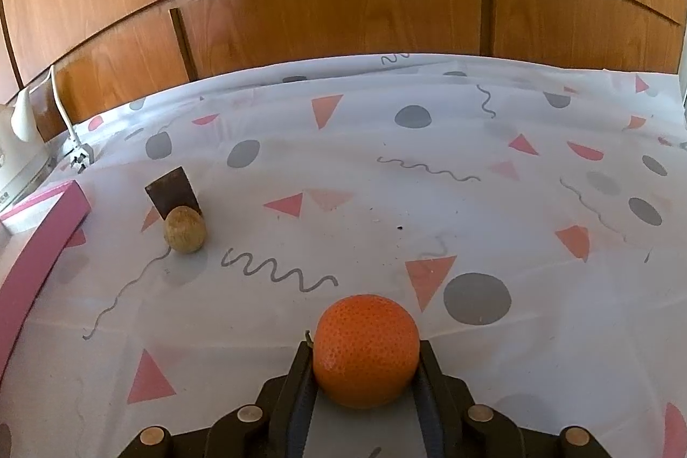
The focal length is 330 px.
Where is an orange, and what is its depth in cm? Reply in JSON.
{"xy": [366, 339], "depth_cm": 9.6}
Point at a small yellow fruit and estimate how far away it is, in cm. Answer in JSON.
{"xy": [183, 225], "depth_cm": 15.9}
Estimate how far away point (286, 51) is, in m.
0.339
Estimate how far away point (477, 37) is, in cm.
32.5
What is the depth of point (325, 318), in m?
0.107
